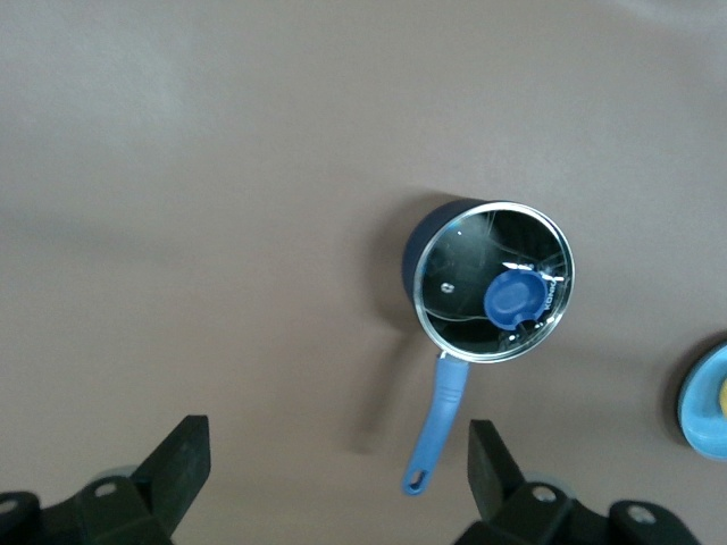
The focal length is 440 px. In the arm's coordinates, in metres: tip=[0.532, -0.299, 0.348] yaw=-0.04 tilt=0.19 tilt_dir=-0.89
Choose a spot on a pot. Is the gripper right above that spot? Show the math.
Pot: pixel (454, 243)
Where the gripper would land: (319, 262)
Error right in the picture ≈ 0.138 m
Error up in the picture ≈ 0.027 m
Picture right, in the arm's axes = (cos(yaw), sin(yaw)) = (cos(-0.04), sin(-0.04)) = (0.999, -0.040)
Picture up, in the arm's axes = (-sin(yaw), cos(yaw)) = (0.040, 0.999)
Move = error right × picture right + error up × picture up = 0.138 × (0.999, -0.040) + 0.027 × (0.040, 0.999) = (0.139, 0.021) m
Goal = tip + move = (0.532, -0.299) + (0.139, 0.021) = (0.671, -0.278) m
Length of the move = √(0.139² + 0.021²) = 0.141 m
Lined up (within 0.02 m)? 0.141 ≥ 0.02, so no
